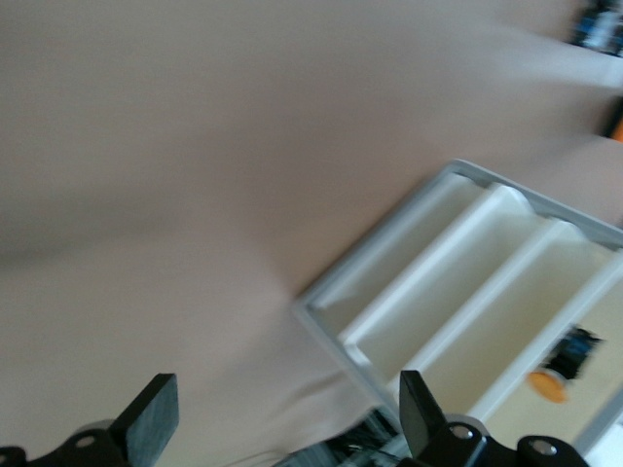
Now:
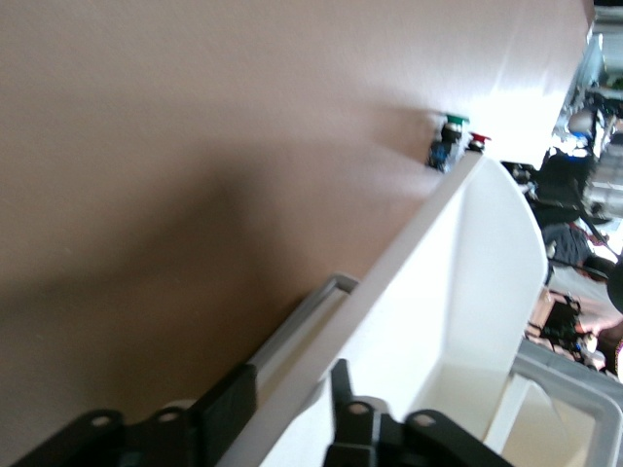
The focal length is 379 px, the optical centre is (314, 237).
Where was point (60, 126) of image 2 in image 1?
[246, 44]
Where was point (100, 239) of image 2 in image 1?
[270, 126]
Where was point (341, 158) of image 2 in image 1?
[462, 45]
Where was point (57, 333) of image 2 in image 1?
[247, 192]
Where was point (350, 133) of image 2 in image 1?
[474, 18]
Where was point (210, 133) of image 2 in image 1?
[344, 36]
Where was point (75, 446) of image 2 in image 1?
on the gripper
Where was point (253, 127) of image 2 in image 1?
[379, 25]
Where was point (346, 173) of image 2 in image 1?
[466, 60]
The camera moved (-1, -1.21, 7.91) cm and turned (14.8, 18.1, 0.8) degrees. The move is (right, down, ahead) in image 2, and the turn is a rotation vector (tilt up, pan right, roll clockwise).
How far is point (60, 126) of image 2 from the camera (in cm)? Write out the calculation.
Same point in image 1: (246, 44)
Lens distortion: small
With the camera's turn undone = (246, 44) rotated by (-14.8, -18.1, -0.8) degrees = (121, 144)
Shift in x = 121 - 60 = 61 px
Pixels from centre = 121 - 314 = -193 px
Depth = (focal length * move right - pixels from centre * move ahead) / shift = (379 * (-1) - (-193) * 7.91) / 61 = (-379 - (-1526.63)) / 61 = 1147.63 / 61 = 18.8 cm
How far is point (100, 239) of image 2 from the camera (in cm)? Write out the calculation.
Same point in image 1: (270, 126)
Lens distortion: small
With the camera's turn undone = (270, 126) rotated by (-14.8, -18.1, -0.8) degrees = (143, 224)
Shift in x = 143 - 100 = 43 px
Pixels from centre = 143 - 314 = -171 px
Depth = (focal length * move right - pixels from centre * move ahead) / shift = (379 * (-1) - (-171) * 7.91) / 43 = (-379 - (-1352.61)) / 43 = 973.61 / 43 = 22.6 cm
